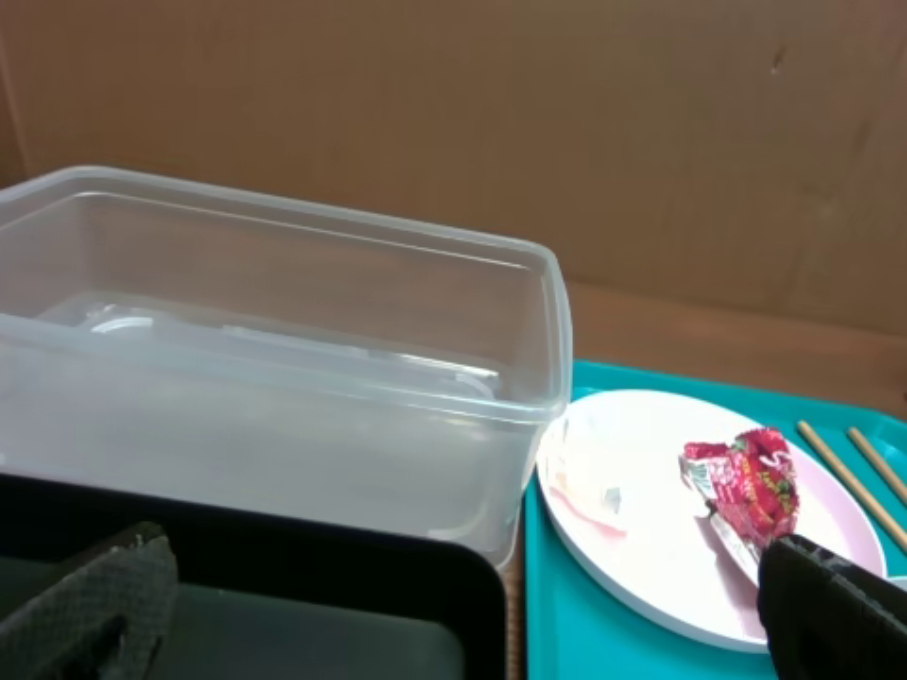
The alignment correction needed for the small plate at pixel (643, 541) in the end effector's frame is 9.0 centimetres to the right and 16.2 centimetres down.
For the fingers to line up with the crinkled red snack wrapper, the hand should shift 15.2 centimetres to the right.
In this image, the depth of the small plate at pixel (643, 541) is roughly 32.0 centimetres.
